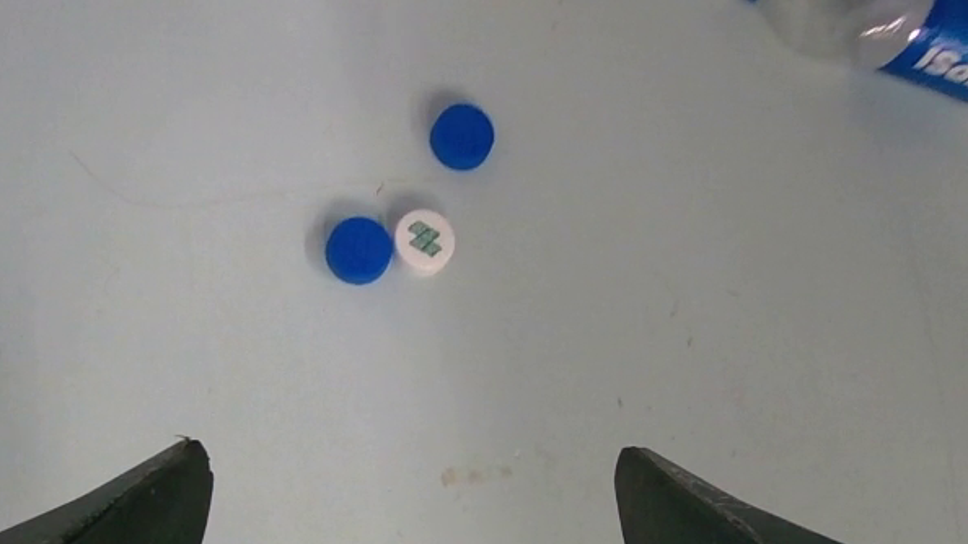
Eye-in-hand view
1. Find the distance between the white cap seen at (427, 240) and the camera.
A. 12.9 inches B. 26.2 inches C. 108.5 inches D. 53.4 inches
A.
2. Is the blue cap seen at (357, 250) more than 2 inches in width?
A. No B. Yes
A.
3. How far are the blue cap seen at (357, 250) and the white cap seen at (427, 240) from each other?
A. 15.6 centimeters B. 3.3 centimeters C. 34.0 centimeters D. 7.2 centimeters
B.
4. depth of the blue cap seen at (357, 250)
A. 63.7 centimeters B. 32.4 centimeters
B.
